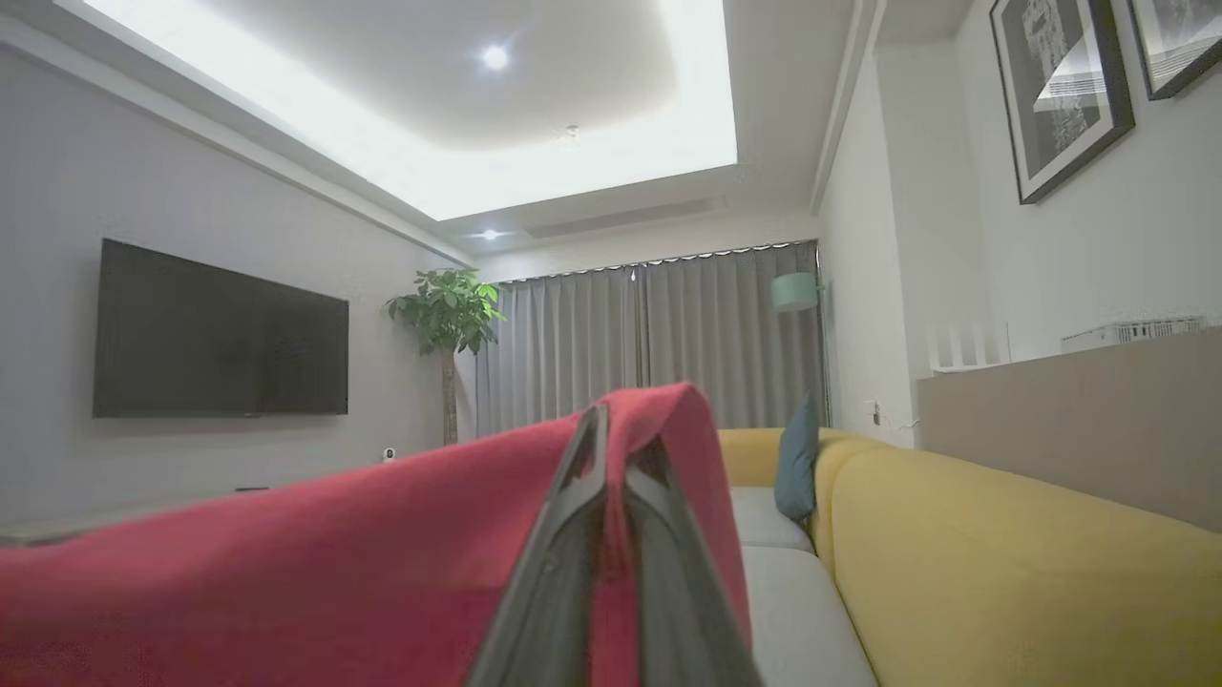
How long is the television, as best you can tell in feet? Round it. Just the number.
4

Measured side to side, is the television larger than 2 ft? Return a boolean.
True

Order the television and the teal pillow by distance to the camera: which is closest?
teal pillow

